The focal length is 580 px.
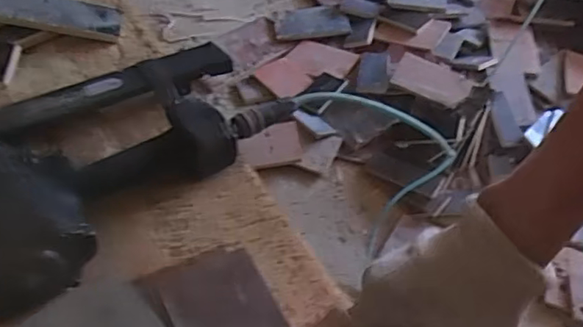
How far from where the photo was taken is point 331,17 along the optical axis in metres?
1.863

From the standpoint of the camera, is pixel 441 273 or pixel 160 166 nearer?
pixel 441 273

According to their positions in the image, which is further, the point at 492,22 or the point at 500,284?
the point at 492,22

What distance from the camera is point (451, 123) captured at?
1.472 m

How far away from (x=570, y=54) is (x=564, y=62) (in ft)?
0.099

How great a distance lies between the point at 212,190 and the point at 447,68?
1.249 m

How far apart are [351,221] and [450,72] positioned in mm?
581

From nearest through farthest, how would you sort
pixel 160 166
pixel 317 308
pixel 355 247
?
pixel 317 308, pixel 160 166, pixel 355 247

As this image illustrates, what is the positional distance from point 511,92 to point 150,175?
139.0 centimetres

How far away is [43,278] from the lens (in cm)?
45.6

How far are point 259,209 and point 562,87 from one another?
4.587ft

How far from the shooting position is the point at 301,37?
1.798 metres

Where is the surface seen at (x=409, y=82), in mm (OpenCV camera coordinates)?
(331, -226, 1625)

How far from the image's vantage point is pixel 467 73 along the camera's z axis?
1649 millimetres

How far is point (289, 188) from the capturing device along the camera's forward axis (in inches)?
55.01

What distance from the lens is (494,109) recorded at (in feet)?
4.917

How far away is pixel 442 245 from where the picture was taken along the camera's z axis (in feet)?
1.134

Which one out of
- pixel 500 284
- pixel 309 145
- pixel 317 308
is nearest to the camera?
pixel 500 284

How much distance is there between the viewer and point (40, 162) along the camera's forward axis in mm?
521

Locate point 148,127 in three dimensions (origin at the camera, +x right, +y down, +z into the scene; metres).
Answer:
(-0.153, -0.039, 0.624)

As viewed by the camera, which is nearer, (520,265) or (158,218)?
(520,265)

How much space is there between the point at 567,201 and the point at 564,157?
0.025 m

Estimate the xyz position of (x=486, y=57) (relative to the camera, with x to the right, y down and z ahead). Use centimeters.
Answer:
(56.7, -30.8, 168.7)
